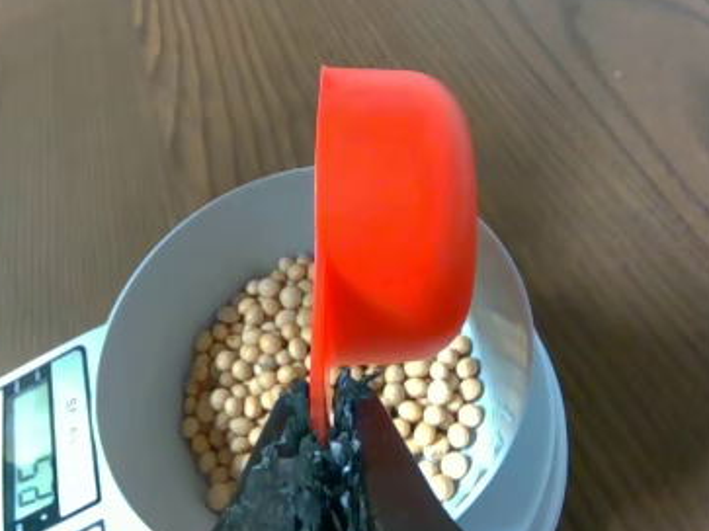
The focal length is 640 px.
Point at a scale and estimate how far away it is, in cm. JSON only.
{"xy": [47, 520], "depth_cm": 22.4}
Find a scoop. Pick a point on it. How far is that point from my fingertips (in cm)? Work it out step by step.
Where the fingertips would meet: pixel (306, 448), depth: about 9.5 cm
Scoop: pixel (395, 157), depth: about 10.2 cm
Forward = object depth - fingertip depth = 10.2 - 9.5 = 0.7 cm
Right of the fingertips: about 1.4 cm
Down from the fingertips: about -4.4 cm
Distance = sqrt(forward^2 + right^2 + down^2) = sqrt(0.7^2 + 1.4^2 + (-4.4)^2) = 4.7 cm
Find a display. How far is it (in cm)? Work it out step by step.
Pixel: (30, 405)
Opposite edges: (33, 385), (33, 510)
Span in pixels = 510 - 385 = 125 px
Physical span: about 5.0 cm
Distance = focal length * physical span / span in pixels = 640 * 5.0 / 125 = 25.6 cm
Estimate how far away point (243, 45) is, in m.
0.408
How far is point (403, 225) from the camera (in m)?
0.099
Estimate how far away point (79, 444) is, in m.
0.238
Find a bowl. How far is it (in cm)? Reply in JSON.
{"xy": [250, 229], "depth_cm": 21.5}
